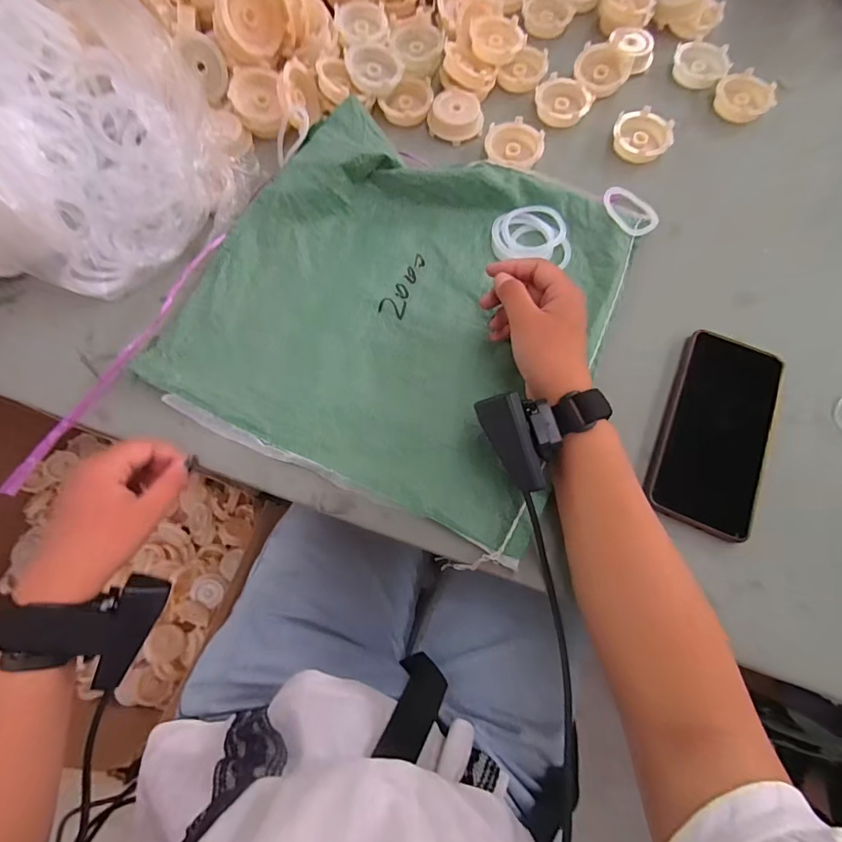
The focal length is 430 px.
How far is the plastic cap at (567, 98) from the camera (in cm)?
45.0
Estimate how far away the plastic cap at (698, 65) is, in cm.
47.2
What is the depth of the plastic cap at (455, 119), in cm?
43.8
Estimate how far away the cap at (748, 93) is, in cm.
45.8
